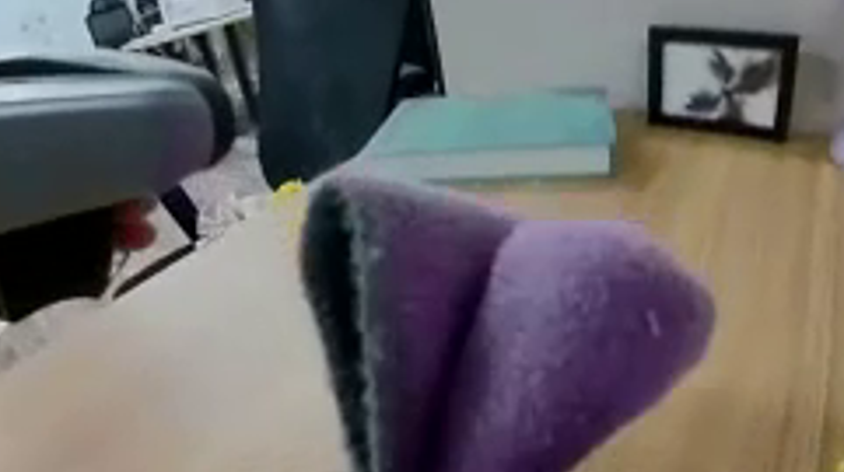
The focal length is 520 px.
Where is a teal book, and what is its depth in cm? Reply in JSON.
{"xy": [562, 131], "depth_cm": 50.0}
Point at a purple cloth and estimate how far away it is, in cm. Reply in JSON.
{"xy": [492, 347], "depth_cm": 7.6}
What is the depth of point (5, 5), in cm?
366.9
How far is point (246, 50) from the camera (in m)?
3.39
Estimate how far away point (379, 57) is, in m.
0.87
